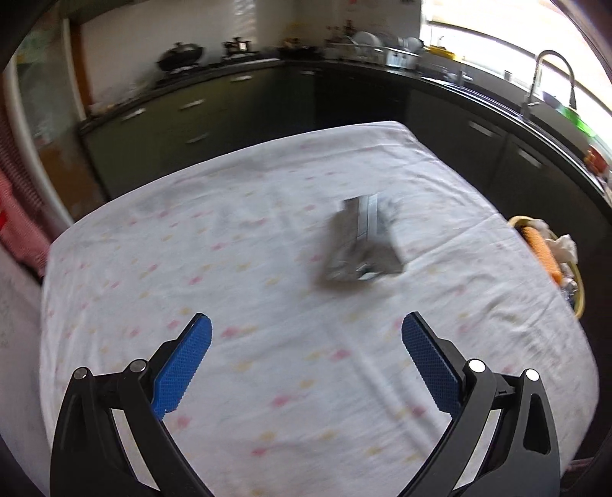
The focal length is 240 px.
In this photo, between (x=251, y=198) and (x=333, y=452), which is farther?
(x=251, y=198)

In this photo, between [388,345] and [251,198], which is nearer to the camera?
[388,345]

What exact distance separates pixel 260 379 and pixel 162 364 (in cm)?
8.2

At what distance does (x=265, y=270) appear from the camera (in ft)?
0.62

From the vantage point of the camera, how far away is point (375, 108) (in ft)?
2.75

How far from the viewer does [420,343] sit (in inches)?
3.42

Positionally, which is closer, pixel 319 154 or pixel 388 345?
pixel 388 345

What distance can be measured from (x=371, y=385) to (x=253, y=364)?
7.8 centimetres

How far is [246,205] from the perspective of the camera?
0.24 meters

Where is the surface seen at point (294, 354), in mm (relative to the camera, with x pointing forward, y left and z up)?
(145, 6, -67)

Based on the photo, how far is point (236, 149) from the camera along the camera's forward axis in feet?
4.36

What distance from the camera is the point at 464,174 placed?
25.81 inches

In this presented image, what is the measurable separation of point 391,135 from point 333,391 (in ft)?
1.24

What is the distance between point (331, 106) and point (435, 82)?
22.56 inches

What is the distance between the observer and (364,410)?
11.8 cm

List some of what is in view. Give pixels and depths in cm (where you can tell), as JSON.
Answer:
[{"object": "sink", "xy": [440, 82]}, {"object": "crumpled silver foil wrapper", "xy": [362, 244], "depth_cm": 17.2}, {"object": "white cloth-covered table", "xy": [229, 267], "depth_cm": 19.1}]

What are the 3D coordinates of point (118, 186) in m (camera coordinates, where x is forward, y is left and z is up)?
(1.015, 1.082, 0.383)

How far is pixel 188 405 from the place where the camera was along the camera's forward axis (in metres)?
0.12
